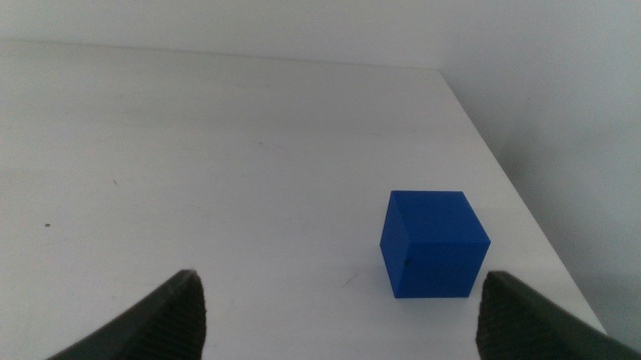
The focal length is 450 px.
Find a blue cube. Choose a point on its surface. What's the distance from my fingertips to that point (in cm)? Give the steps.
Where the fingertips would meet: at (345, 299), depth ≈ 11.9 cm
Blue cube: at (435, 240), depth ≈ 27.1 cm
Ahead = object depth - fingertip depth = 27.1 - 11.9 = 15.2 cm
Right of the fingertips ≈ 6.2 cm
Down from the fingertips ≈ 0.5 cm
Straight-line distance = √(ahead² + right² + down²) = √(15.2² + 6.2² + 0.5²) = 16.4 cm
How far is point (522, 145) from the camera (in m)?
0.641
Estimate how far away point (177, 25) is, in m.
0.592
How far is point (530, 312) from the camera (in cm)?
9.3
